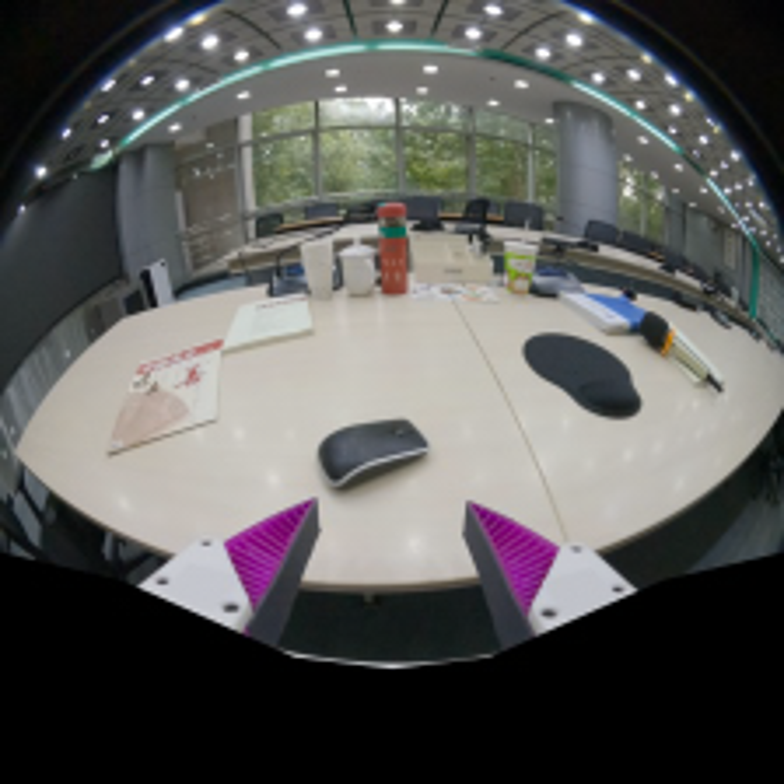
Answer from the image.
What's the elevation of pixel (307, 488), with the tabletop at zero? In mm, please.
~0 mm
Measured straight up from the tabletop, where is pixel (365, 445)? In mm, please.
~26 mm
